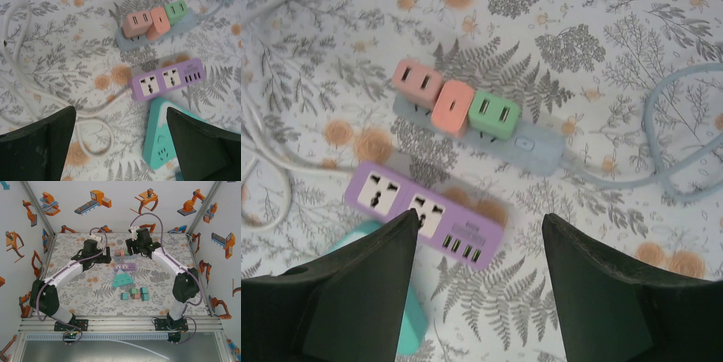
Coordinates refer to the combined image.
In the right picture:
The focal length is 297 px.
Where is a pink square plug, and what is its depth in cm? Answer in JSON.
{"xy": [415, 81], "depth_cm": 24.9}
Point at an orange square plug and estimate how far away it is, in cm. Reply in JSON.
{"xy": [453, 107], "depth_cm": 25.2}
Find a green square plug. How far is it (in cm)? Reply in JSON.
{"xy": [493, 115], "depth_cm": 24.6}
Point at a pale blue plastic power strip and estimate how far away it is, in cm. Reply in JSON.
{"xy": [531, 143], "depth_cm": 28.9}
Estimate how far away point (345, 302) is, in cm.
7.2
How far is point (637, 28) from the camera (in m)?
0.318
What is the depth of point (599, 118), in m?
0.317
